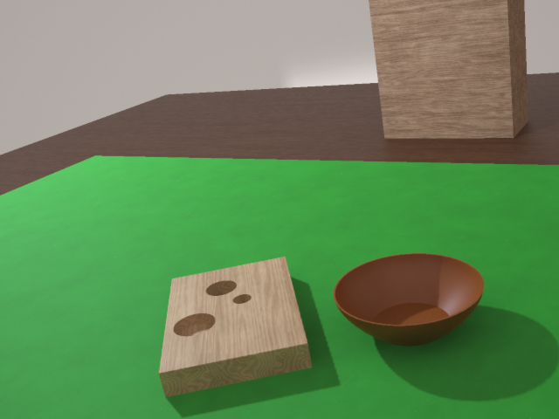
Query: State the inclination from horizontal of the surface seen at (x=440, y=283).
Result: 49 degrees
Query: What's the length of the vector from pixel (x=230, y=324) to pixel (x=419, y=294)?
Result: 221 mm
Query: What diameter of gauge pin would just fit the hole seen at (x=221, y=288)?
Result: 39 mm
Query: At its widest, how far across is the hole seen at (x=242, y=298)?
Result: 23 mm
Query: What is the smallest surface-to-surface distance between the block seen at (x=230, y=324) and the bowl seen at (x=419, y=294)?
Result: 41 mm
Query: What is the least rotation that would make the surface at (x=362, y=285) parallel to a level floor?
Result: 54 degrees
